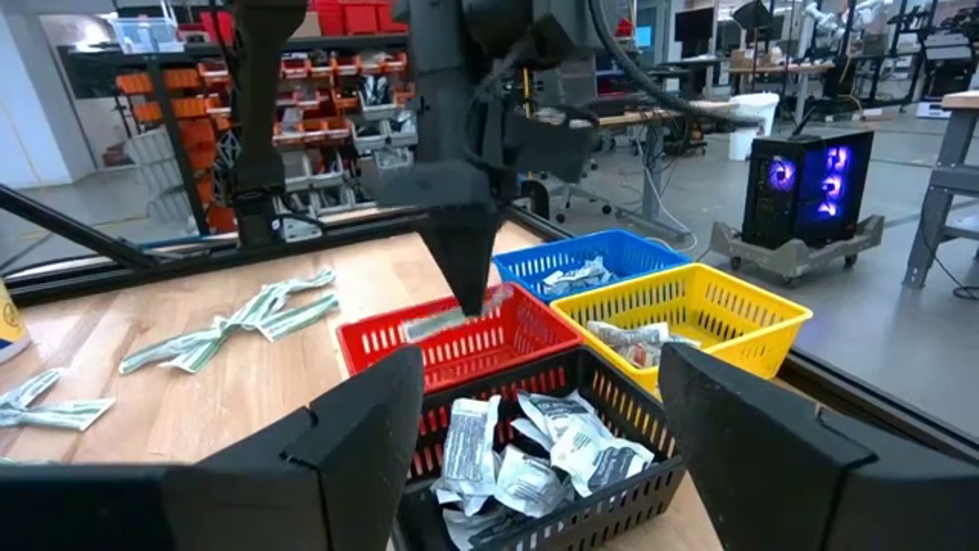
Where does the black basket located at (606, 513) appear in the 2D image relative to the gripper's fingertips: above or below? below
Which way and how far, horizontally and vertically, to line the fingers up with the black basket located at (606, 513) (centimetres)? right by 4.6 cm, down by 13.5 cm
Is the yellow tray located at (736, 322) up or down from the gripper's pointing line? down
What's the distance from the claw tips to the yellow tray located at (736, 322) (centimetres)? 33.8 cm
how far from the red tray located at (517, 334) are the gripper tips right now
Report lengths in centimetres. 30.9 cm
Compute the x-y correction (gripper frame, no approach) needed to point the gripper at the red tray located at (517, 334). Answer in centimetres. right by 1.1 cm, down by 13.3 cm
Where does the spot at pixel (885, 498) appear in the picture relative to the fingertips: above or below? below
